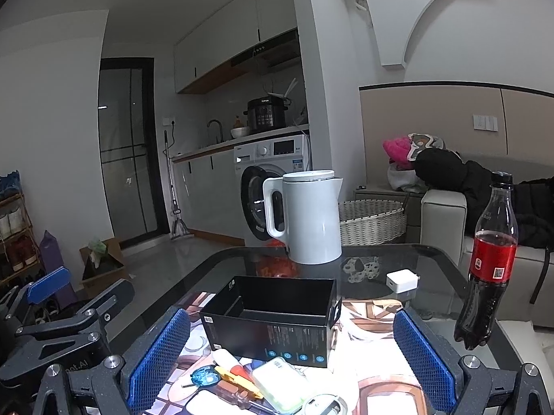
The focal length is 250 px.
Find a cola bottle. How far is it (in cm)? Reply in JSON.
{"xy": [496, 229], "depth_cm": 21.1}
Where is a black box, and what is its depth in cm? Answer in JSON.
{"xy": [238, 311], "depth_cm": 42.0}
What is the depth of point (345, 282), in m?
0.512
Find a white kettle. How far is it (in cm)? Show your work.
Position in the image: (310, 234)
Opposite edges: (302, 172), (302, 263)
Apparent size = 263 - 172 = 91 px
True size: about 22.7 cm
Depth = focal length * true size / apparent size = 250 * 22.7 / 91 = 62.4 cm
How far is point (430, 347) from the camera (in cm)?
7.9
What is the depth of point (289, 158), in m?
1.390
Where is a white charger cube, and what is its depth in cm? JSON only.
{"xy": [402, 280], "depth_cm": 44.6}
